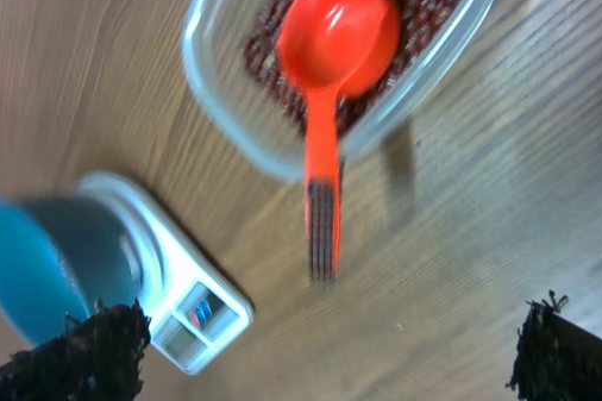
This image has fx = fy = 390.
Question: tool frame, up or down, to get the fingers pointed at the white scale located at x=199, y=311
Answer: To aim directly at the white scale located at x=199, y=311, the end effector must shift, in its own frame, down.

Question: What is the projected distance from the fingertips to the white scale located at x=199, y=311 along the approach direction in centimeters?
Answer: Only counting the approach direction, the white scale located at x=199, y=311 is forward of the fingertip plane by 21.7 cm.

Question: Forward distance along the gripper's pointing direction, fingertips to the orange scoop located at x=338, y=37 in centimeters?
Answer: Along the gripper's pointing direction, the orange scoop located at x=338, y=37 lies ahead of the fingertips by 14.5 cm.

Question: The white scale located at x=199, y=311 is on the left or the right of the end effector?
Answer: In this image, the white scale located at x=199, y=311 sits on the gripper's left.

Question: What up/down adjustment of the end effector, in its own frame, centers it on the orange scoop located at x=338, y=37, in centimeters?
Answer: The up/down offset of the orange scoop located at x=338, y=37 from the tool axis, in the gripper frame, is 5.7 cm up.

